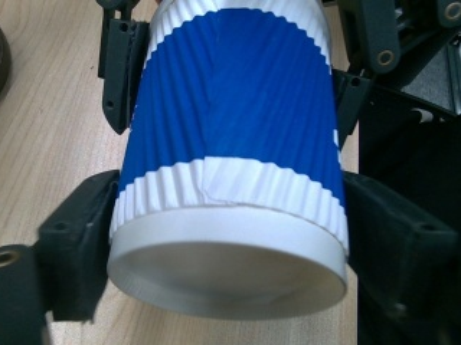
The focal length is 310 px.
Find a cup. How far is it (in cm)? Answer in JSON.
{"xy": [229, 226], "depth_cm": 5.6}
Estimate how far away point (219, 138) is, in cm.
6.2
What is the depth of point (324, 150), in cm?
7.0
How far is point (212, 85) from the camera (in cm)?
6.7
